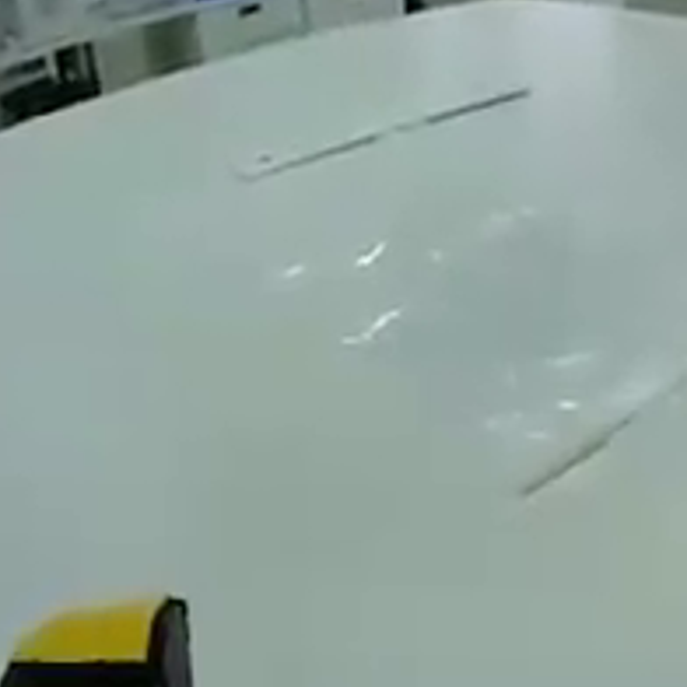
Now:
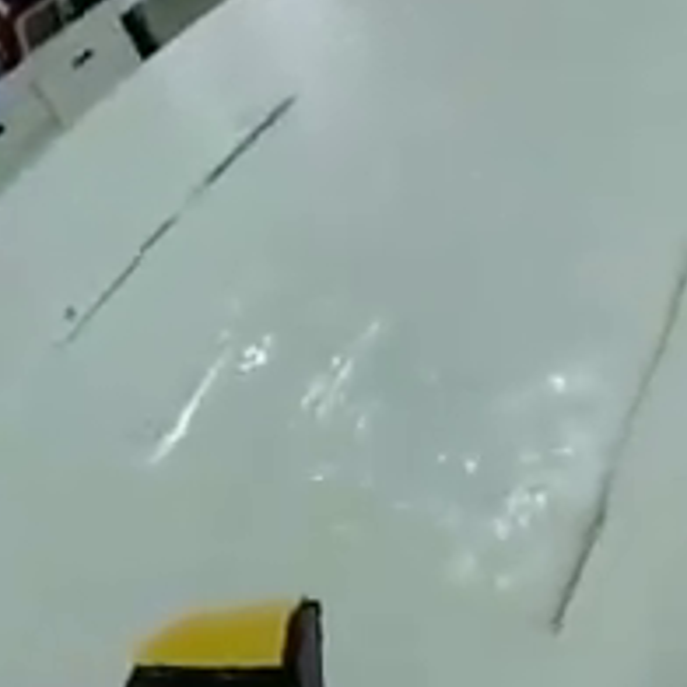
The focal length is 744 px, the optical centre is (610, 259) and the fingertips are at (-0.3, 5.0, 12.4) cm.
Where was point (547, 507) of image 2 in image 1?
[566, 422]
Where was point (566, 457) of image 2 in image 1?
[598, 401]
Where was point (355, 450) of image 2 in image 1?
[438, 341]
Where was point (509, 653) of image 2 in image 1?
[477, 503]
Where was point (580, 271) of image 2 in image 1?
[678, 294]
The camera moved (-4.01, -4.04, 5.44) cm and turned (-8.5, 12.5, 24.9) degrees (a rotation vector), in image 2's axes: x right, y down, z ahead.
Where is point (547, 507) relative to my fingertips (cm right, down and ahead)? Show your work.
Same point in image 1: (566, 422)
Lens distortion: small
Corrected for the turn = (566, 422) rotated by (8.5, -12.5, -24.9) degrees = (457, 353)
Parallax in y = 353 - 507 = -154 px
Pixels from centre = 353 - 259 = 94 px
Depth = (focal length × move down - pixels from centre × move ahead) / parallax = (744 × (-4.04) - 94 × 5.44) / (-154) = (-3005.76 - 511.36) / (-154) = -3517.12 / (-154) = 22.8 cm
Right of the camera ≈ -2.0 cm
Down from the camera ≈ 8.0 cm
Offset = (right, down, depth) - fingertips = (-2.0, 8.0, 22.8) - (-0.3, 5.0, 12.4) = (-1.7, 3.0, 10.4) cm
Is that point where the fingertips would close? no
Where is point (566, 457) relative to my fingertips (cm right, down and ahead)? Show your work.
Same point in image 1: (598, 401)
Lens distortion: small
Corrected for the turn = (598, 401) rotated by (8.5, -12.5, -24.9) degrees = (477, 320)
Parallax in y = 320 - 457 = -137 px
Pixels from centre = 320 - 259 = 61 px
Depth = (focal length × move down - pixels from centre × move ahead) / parallax = (744 × (-4.04) - 61 × 5.44) / (-137) = (-3005.76 - 331.84) / (-137) = -3337.6 / (-137) = 24.4 cm
Right of the camera ≈ -1.5 cm
Down from the camera ≈ 6.7 cm
Offset = (right, down, depth) - fingertips = (-1.5, 6.7, 24.4) - (-0.3, 5.0, 12.4) = (-1.2, 1.7, 12.0) cm
Is that point where the fingertips would close? no
